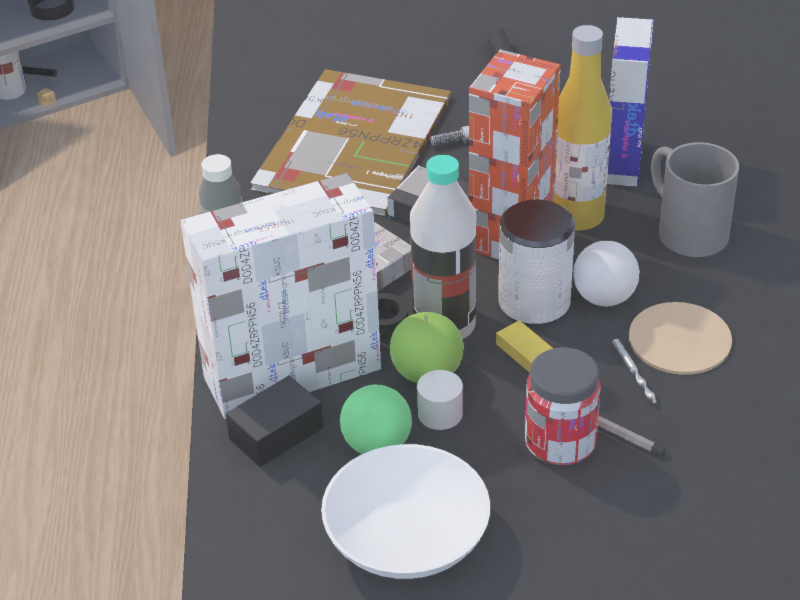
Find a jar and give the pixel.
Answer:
(562,406)

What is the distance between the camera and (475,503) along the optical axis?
1.444 metres

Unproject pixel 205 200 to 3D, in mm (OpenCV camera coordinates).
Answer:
(-202, -103, 1684)

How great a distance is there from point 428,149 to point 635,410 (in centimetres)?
46.6

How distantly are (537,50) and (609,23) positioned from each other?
0.366 ft

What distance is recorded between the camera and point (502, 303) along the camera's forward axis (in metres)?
1.654

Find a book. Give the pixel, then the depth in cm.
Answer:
(354,136), 188.0 cm

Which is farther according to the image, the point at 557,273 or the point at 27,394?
the point at 27,394

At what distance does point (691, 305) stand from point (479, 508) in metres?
0.365

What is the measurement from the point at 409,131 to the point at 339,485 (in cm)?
56.6

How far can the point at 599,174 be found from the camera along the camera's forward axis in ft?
5.630

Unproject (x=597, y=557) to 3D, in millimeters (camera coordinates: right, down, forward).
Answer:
(173, 226, 1425)

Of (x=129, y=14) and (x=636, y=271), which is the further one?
(x=129, y=14)

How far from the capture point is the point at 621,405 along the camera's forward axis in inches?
61.48

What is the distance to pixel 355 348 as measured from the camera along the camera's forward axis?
1573mm

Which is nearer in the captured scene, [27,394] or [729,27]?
[729,27]

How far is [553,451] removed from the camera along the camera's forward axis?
4.882 feet

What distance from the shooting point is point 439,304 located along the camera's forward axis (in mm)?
1598

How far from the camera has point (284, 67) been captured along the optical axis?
2.009m
